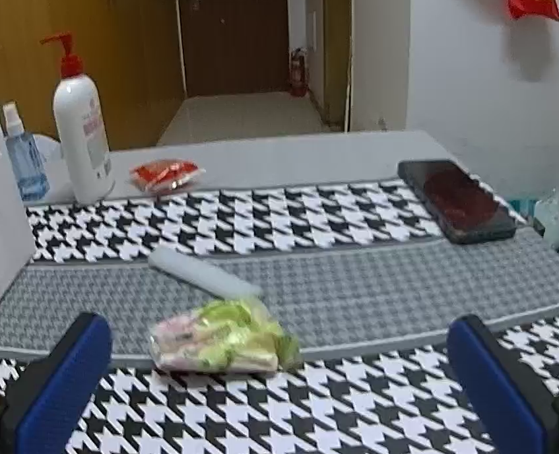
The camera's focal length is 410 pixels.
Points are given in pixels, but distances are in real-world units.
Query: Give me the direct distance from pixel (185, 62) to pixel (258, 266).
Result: ~376.3cm
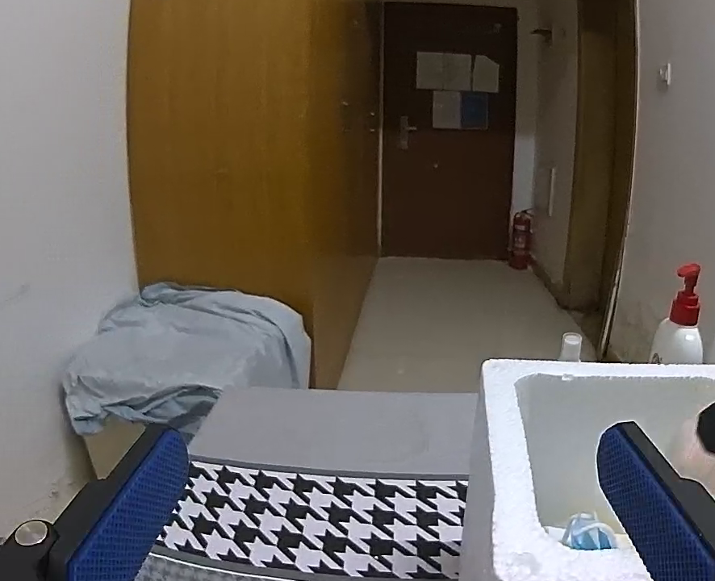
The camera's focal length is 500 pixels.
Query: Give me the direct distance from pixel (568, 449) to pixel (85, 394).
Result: ~112.3cm
